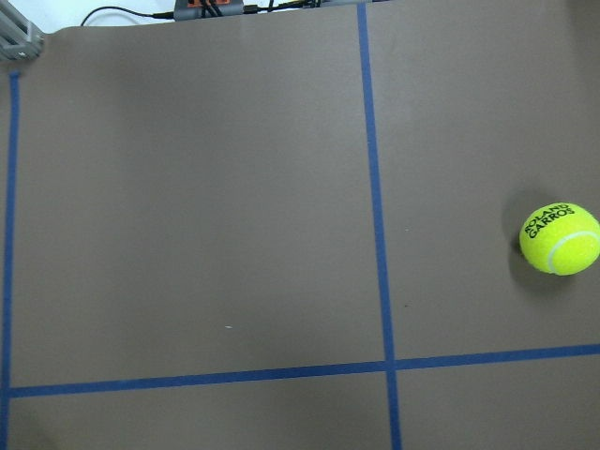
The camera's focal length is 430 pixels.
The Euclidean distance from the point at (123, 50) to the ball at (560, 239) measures 0.499 m.
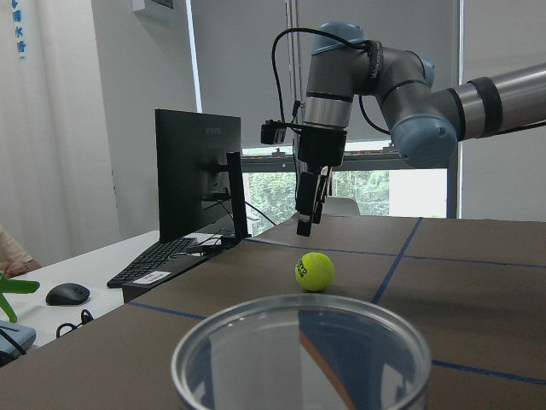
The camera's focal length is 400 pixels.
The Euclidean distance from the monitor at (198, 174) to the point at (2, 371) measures 0.659 m.
